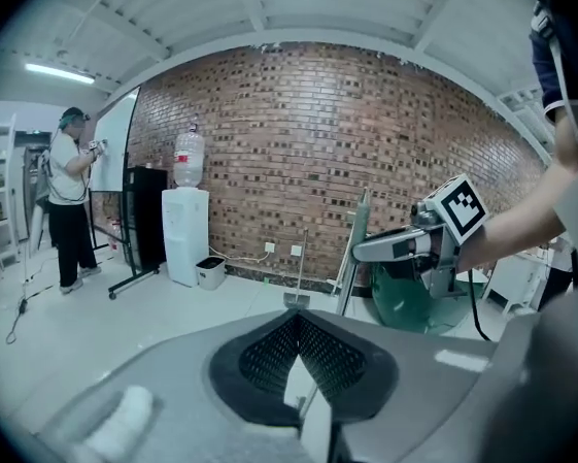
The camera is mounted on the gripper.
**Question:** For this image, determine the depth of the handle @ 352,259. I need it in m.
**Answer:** I'd estimate 0.217 metres.

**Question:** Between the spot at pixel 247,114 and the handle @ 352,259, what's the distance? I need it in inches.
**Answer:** About 60.1 inches apart.

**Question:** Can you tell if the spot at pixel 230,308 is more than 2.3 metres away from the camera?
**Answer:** nope

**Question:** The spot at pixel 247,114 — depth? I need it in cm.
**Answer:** Its depth is about 119.0 centimetres.

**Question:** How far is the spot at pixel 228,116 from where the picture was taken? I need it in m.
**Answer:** Its depth is about 1.216 metres.

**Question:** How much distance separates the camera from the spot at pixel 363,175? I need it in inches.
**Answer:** It's about 45.8 inches away.

